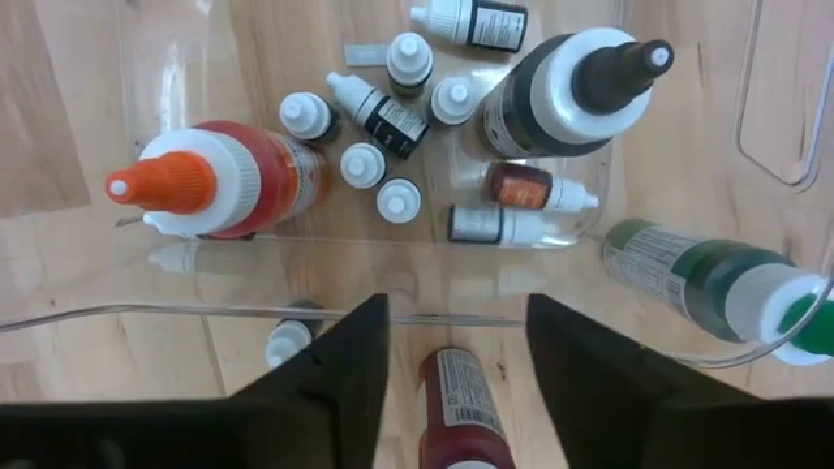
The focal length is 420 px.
Up or down, and how much, to bring the fingers in line with the small white-capped bottle at column 310, row 119 in the wrist camera picture?
Answer:
up 1.6 inches
how much left or right till im lined up with the white cap at column 398, row 197
Answer:
left 0.7 inches
Is the small white-capped bottle at column 310, row 119 on the gripper's right or left side?
Answer:
left
Along the approach axis only, how far from the fingertips to the white cap at column 398, row 197?
Answer:
2.4 inches
